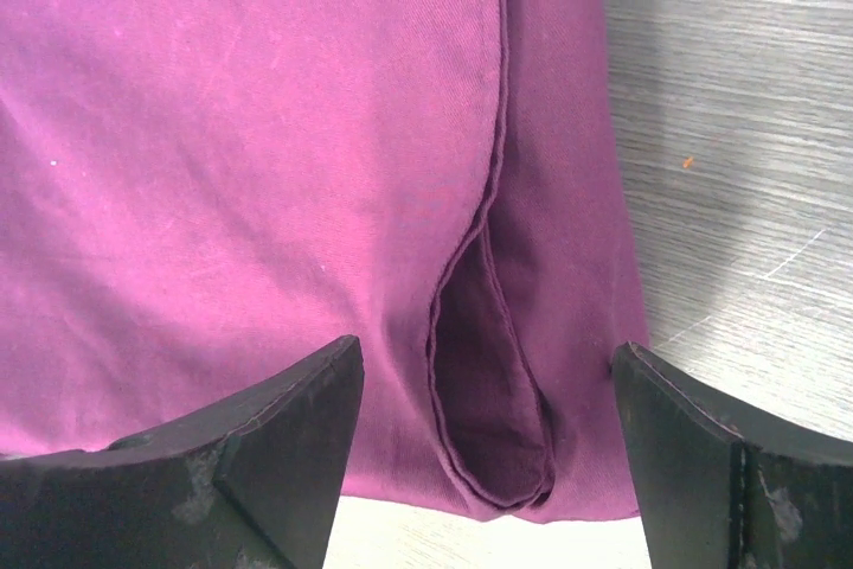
Q: Which direction and how far sideways to align the fingertips with the purple cloth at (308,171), in metres? Digits only. Count right as positive.
A: -0.066
Q: Looking at this photo, what's the depth of the purple cloth, in metres? Digits only.
A: 0.189
